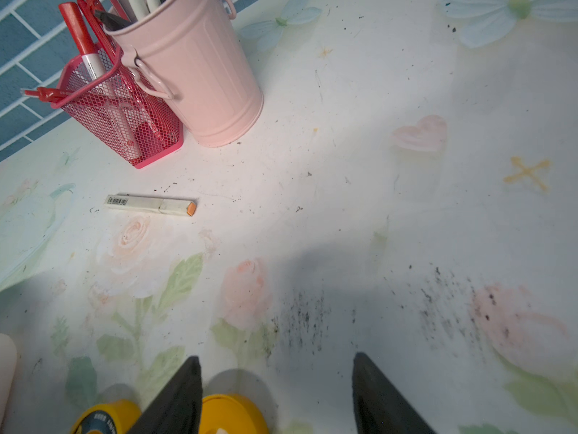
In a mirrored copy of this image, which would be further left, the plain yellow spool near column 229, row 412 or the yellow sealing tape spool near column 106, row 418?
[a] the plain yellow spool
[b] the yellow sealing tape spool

[a] the plain yellow spool

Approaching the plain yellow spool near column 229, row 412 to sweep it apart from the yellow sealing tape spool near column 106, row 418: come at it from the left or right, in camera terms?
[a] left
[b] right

[a] left

